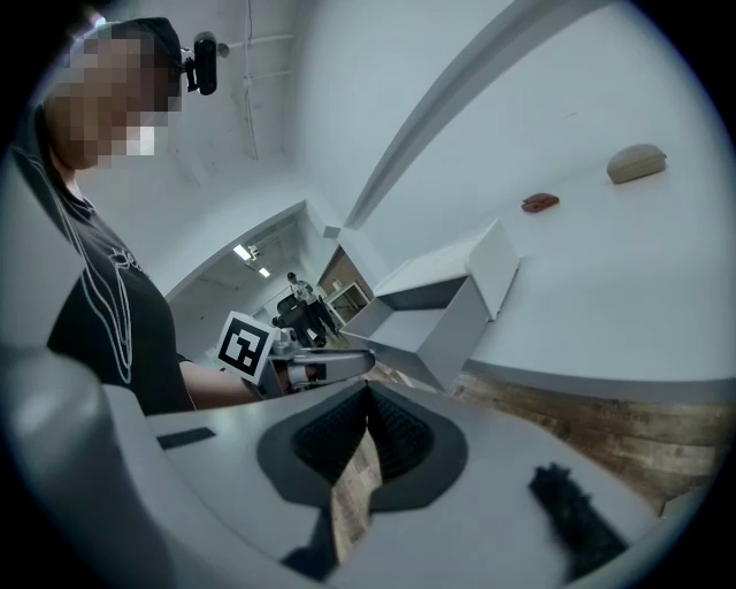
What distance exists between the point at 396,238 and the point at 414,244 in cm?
23.6

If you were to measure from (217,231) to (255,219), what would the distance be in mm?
513

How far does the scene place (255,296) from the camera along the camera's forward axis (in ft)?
17.09

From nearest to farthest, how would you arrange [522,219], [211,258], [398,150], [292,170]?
[522,219]
[398,150]
[211,258]
[292,170]

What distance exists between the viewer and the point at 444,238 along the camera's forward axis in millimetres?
1311

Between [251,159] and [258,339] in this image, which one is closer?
[258,339]

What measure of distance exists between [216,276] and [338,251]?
12.169ft

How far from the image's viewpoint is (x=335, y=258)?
3.41 m

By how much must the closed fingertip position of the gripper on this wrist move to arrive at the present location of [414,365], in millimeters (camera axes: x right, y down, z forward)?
(49, 12, 43)

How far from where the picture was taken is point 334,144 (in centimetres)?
127.9

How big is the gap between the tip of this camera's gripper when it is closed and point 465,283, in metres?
0.13

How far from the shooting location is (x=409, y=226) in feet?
4.95

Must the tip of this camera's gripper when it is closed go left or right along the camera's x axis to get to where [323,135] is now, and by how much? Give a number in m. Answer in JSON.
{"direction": "left", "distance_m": 0.419}

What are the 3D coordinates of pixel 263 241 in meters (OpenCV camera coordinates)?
(-2.353, -1.185, 3.463)

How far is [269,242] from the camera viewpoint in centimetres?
391.5

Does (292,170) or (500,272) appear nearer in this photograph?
(500,272)

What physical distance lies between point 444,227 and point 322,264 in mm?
3389

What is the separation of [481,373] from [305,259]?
558.5cm

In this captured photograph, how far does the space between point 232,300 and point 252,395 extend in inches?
254.36

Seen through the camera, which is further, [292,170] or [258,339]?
[292,170]

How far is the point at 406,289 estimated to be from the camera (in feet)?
0.90

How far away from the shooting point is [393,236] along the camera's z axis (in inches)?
69.82

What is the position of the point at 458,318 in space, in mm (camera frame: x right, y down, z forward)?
(83, 23, 150)

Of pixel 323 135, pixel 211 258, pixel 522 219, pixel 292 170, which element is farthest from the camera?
pixel 292 170

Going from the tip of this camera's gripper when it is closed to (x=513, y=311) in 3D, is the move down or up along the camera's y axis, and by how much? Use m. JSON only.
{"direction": "up", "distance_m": 0.033}

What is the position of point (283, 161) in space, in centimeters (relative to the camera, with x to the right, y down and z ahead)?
(-118.8, -184.0, 192.8)

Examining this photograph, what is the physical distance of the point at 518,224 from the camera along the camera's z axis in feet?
1.26
